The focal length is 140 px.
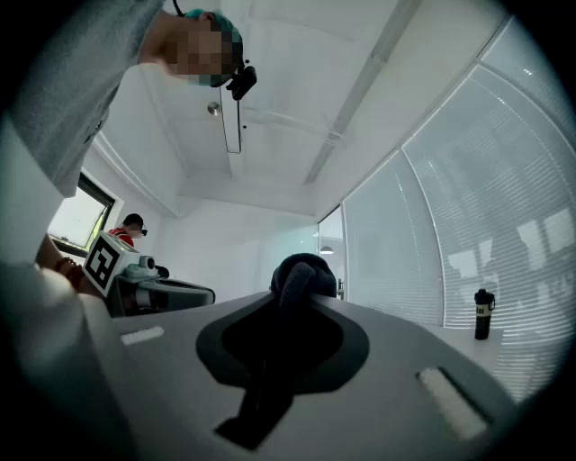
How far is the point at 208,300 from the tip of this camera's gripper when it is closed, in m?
0.100

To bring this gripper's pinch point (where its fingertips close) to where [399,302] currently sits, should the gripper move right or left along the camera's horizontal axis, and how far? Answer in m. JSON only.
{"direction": "right", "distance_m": 0.868}

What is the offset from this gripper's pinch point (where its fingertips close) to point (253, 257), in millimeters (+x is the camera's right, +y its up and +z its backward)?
(-611, -456, -2127)

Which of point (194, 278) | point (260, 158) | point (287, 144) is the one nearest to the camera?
point (194, 278)

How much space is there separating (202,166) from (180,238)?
154.6cm

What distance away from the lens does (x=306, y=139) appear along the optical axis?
2.031m

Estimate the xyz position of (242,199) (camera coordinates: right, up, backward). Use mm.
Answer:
(-936, 548, -2587)

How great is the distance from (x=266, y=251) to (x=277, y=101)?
2.293 metres

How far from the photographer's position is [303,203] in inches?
112.44

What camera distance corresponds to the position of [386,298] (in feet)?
3.111

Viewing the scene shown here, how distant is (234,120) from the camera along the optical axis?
1.188m

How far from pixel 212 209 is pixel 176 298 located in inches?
104.29

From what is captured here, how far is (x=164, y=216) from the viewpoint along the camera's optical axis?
2086mm

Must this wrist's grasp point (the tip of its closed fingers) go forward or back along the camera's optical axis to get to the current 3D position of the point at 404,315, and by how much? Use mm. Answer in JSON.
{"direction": "forward", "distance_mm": 629}

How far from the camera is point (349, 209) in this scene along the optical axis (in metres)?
1.707

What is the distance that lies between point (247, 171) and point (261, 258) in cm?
185.8

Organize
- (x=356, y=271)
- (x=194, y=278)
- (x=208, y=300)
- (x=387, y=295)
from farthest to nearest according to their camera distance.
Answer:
(x=194, y=278)
(x=356, y=271)
(x=387, y=295)
(x=208, y=300)

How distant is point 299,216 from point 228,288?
1841 mm

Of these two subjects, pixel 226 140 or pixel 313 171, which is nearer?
pixel 226 140

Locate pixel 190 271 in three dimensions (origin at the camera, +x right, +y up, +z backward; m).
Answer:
(-1.646, -0.736, -1.904)

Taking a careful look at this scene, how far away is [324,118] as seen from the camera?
1.623 m

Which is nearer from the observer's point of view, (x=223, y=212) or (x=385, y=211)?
(x=385, y=211)

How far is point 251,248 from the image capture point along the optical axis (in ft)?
7.484

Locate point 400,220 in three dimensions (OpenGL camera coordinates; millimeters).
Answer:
(922, 57, -946)

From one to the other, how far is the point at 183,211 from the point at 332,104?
10.015ft

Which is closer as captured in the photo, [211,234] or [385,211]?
[385,211]

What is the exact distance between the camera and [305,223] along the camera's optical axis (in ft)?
8.811
